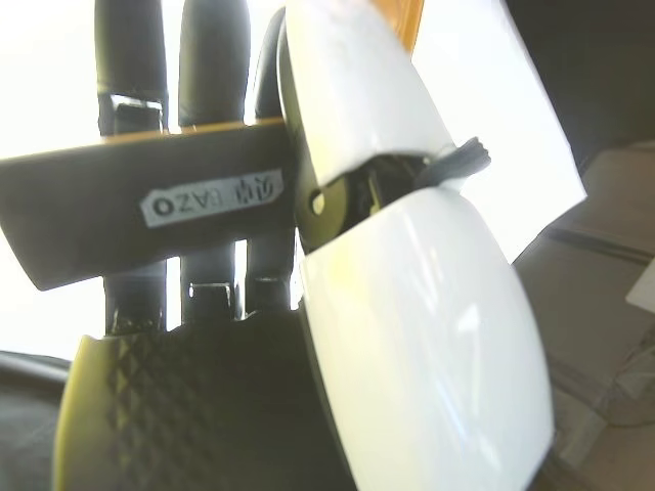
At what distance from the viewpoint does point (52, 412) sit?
0.405 meters

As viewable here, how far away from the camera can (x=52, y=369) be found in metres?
0.402
